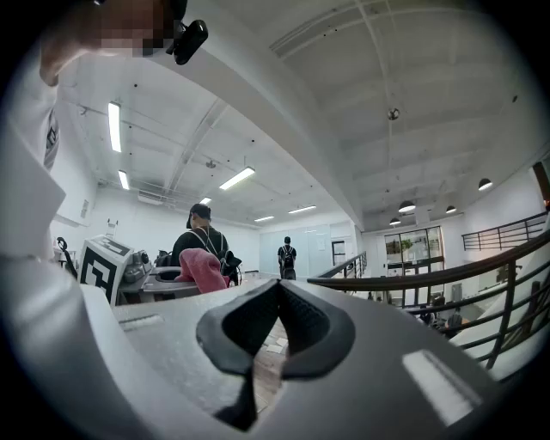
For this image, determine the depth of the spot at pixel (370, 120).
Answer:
About 2001 millimetres.
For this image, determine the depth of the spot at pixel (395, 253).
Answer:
About 5648 millimetres.
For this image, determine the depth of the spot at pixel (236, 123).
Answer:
About 2188 millimetres.
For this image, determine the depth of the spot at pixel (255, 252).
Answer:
About 7203 millimetres.
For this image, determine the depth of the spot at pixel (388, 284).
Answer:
About 625 millimetres.
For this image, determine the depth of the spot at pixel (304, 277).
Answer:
About 5418 millimetres.
